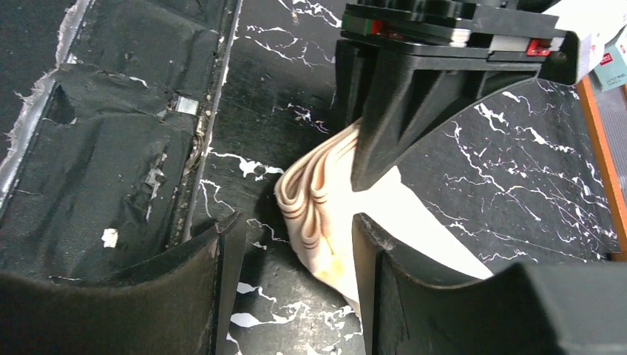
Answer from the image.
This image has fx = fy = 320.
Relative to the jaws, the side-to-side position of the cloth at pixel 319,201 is 0.010m right.
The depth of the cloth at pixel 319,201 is 0.161m.
